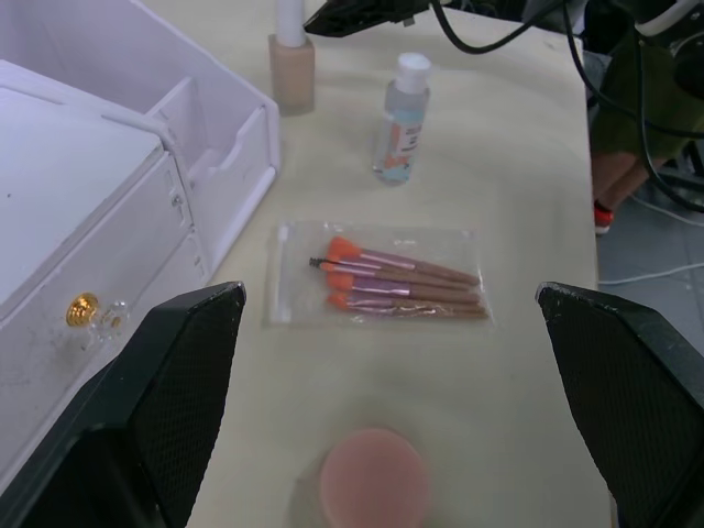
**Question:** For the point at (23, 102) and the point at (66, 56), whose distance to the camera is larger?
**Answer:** The point at (66, 56).

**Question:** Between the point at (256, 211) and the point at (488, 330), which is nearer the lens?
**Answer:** The point at (488, 330).

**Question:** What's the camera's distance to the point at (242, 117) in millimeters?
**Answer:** Approximately 309 mm.

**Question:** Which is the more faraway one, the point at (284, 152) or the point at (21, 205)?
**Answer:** The point at (284, 152).

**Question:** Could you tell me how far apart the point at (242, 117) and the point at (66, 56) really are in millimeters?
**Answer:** Approximately 135 mm.

